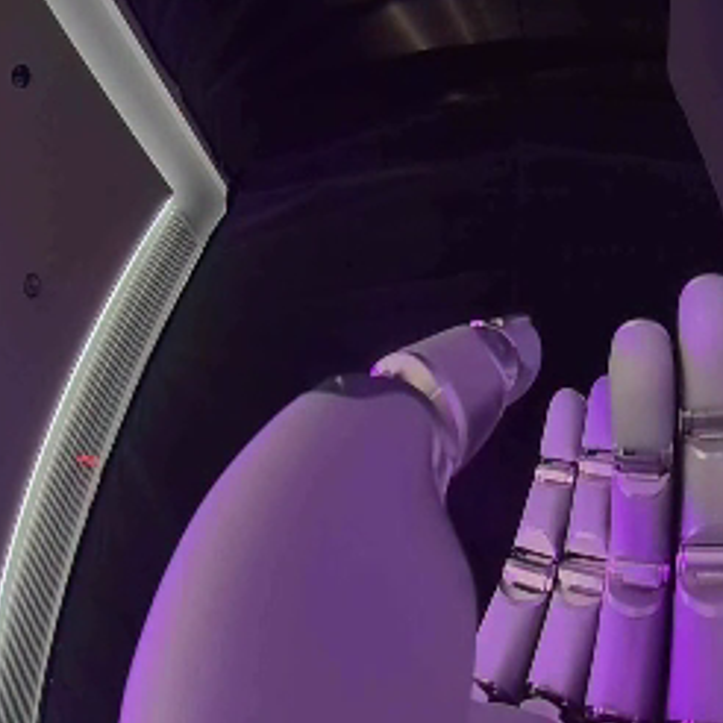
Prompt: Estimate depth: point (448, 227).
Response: ~102.9 centimeters

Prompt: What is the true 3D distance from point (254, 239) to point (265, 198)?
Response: ~19.8 centimeters

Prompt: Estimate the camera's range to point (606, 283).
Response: ~74.5 centimeters

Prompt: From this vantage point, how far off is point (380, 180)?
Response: ~126.7 centimeters

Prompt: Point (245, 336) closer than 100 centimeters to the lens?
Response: No

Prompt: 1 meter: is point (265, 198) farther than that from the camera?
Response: Yes

